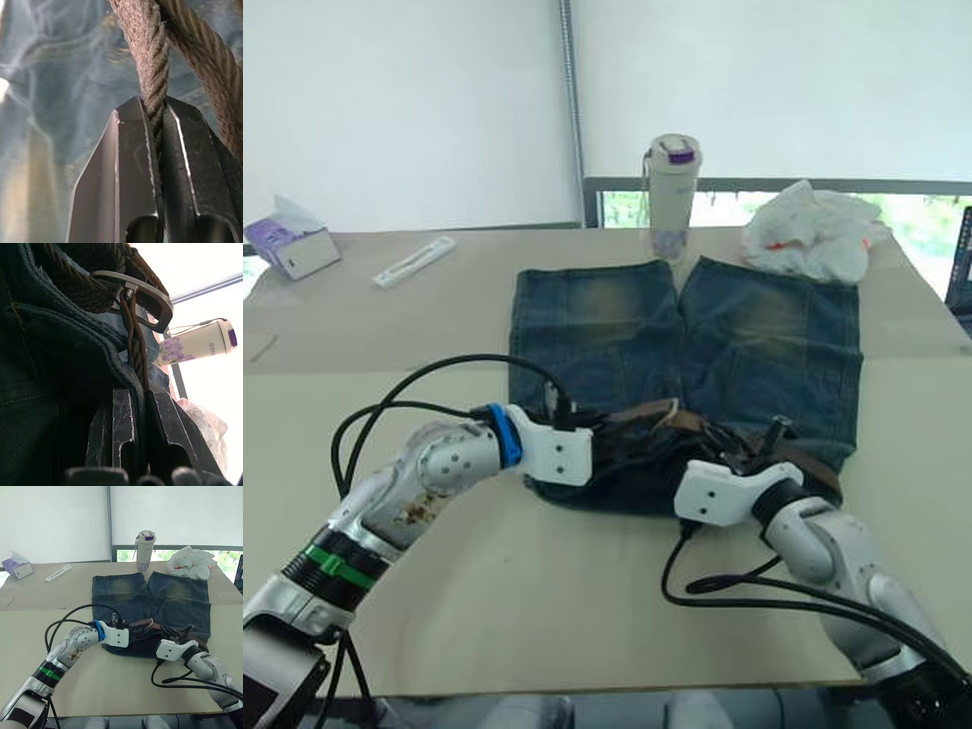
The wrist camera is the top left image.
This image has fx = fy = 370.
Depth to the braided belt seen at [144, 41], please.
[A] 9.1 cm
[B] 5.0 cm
A
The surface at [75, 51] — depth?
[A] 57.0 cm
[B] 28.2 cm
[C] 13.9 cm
B
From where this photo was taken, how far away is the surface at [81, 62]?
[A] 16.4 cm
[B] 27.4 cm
B
